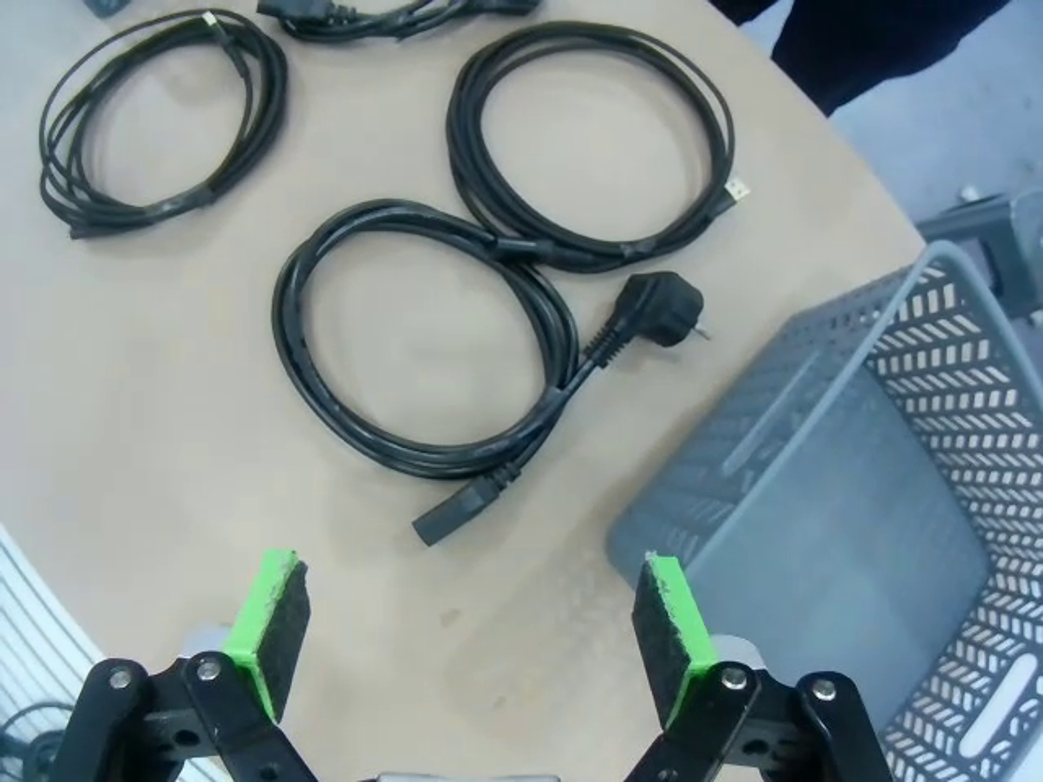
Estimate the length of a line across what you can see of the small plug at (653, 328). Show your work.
Real size ≈ 3.8 cm
Edge pixels: (615, 307), (678, 342)
Size in pixels = sqrt((678 - 615)^2 + (342 - 307)^2) = 72 px
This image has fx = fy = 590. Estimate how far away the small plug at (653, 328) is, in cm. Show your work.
Distance from the camera = focal length * real size / size in pixels = 590 * 3.8 / 72 = 31.1 cm
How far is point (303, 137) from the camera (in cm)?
30.7
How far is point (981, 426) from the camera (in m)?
0.277
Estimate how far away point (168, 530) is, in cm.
29.4
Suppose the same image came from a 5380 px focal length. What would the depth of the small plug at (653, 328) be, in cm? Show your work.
Distance from the camera = focal length * real size / size in pixels = 5380 * 3.8 / 72 = 283.9 cm
